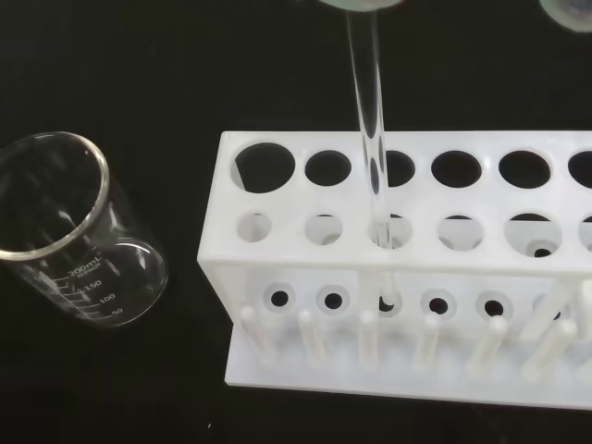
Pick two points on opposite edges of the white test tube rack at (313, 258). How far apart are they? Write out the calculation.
Physical size: about 13.3 cm
Edges: (394, 132), (394, 395)
Size in the image = 395 - 132 = 263 px
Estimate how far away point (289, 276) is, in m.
0.327
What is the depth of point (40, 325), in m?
0.332
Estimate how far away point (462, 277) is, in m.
0.316
